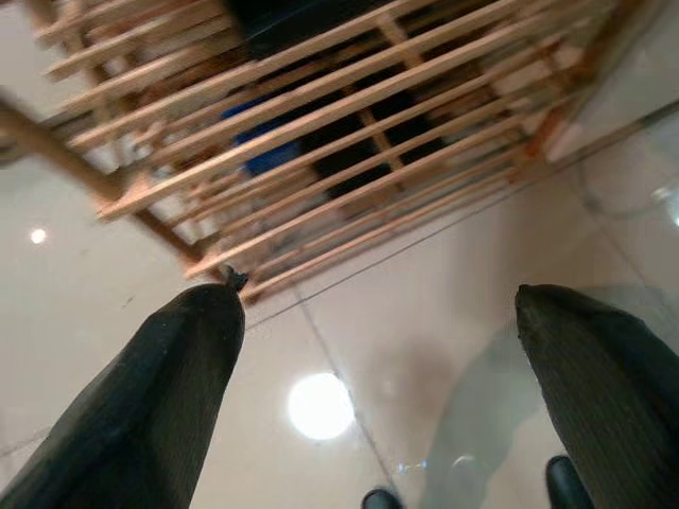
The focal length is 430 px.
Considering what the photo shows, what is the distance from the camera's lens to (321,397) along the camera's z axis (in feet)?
2.356

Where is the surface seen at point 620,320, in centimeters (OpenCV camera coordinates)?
(4.7, 1.0, 7.3)

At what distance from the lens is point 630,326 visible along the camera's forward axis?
0.071 meters

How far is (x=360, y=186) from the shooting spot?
0.595 m

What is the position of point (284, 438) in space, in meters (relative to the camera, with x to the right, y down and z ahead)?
(-0.098, 0.295, 0.703)

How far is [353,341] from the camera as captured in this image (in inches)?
29.12

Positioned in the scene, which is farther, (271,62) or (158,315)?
(271,62)

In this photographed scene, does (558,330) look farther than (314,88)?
No

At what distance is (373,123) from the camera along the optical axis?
480 millimetres

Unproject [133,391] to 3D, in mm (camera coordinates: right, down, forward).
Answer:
(-30, 19, 60)

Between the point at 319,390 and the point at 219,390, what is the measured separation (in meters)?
0.664

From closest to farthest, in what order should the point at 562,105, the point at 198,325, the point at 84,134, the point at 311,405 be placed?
the point at 198,325
the point at 84,134
the point at 562,105
the point at 311,405

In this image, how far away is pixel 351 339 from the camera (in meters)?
0.741

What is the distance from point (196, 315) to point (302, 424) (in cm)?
68.6

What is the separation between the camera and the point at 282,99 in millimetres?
315

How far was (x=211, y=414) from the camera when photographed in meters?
0.083

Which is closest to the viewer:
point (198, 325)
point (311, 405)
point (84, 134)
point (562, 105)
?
point (198, 325)

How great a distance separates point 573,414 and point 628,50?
540mm

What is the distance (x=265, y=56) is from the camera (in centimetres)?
32.7

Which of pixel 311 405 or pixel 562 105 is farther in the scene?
pixel 311 405

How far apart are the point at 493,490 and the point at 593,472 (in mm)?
694

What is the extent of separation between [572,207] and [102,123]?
0.782 m

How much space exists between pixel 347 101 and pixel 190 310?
275 mm
